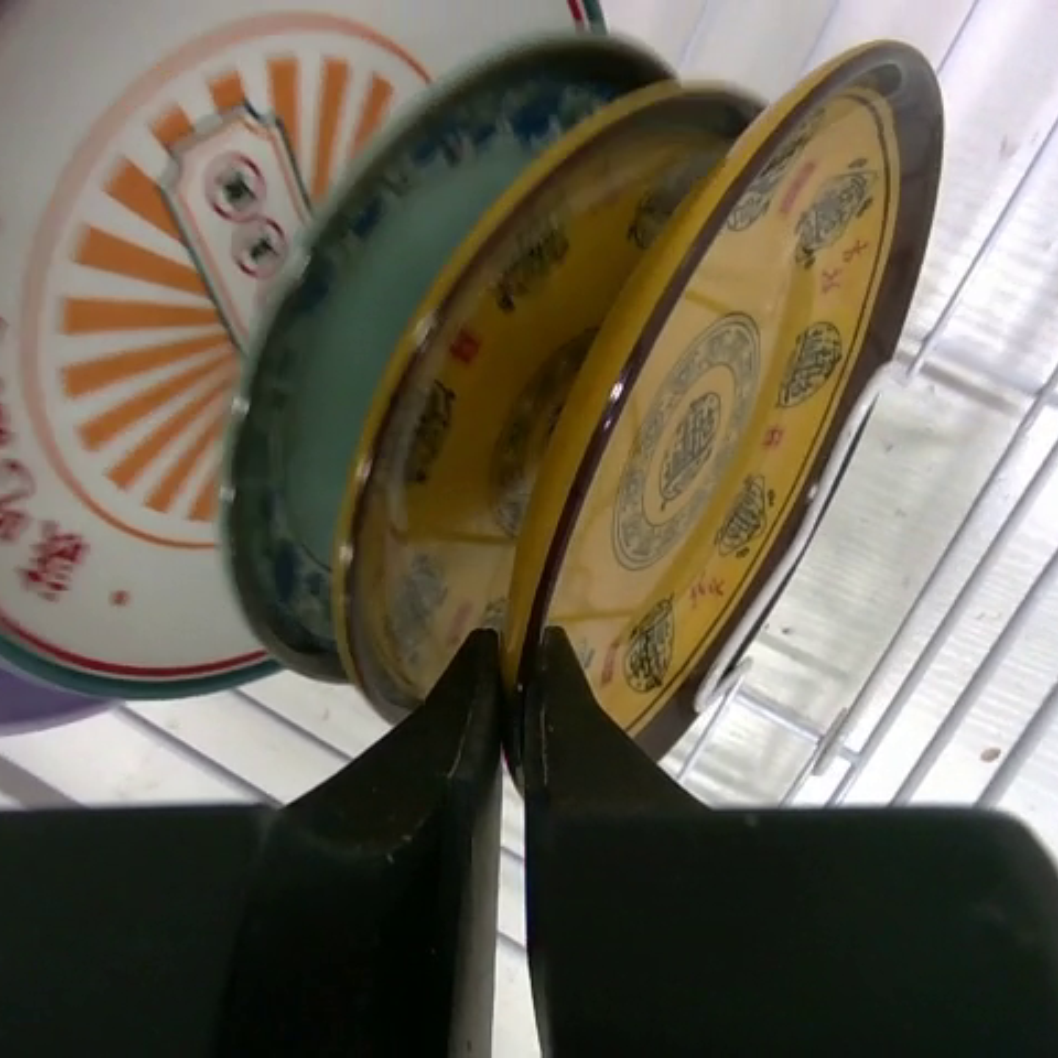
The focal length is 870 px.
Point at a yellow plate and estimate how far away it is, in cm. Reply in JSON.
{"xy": [477, 380], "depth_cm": 15.4}
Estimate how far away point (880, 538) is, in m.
0.258
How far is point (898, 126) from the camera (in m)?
0.155
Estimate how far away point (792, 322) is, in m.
0.180
